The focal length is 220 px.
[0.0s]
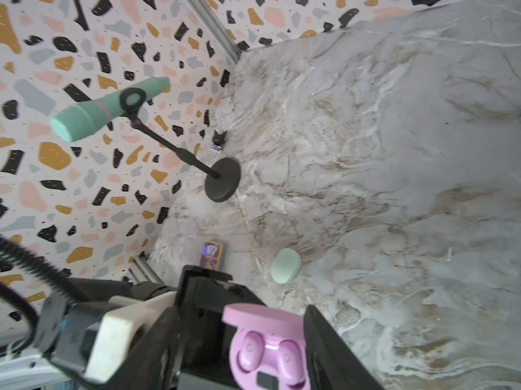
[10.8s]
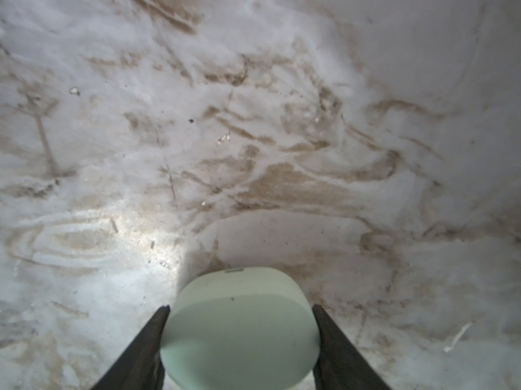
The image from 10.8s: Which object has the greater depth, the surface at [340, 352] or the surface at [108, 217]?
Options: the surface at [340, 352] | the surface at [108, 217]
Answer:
the surface at [108, 217]
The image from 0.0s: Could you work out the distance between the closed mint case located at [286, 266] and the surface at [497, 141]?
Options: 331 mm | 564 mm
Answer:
331 mm
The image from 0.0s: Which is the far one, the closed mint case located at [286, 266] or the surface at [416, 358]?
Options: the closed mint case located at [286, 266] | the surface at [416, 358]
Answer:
the closed mint case located at [286, 266]
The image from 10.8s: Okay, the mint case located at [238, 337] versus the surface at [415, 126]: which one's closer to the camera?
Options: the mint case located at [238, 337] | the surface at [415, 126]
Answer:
the mint case located at [238, 337]
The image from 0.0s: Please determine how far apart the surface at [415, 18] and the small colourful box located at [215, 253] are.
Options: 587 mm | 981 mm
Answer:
587 mm
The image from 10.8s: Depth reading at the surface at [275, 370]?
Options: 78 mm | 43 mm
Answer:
78 mm
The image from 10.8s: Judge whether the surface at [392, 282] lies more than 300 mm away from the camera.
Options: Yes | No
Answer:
No
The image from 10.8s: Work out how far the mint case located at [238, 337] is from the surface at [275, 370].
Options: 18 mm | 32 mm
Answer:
18 mm
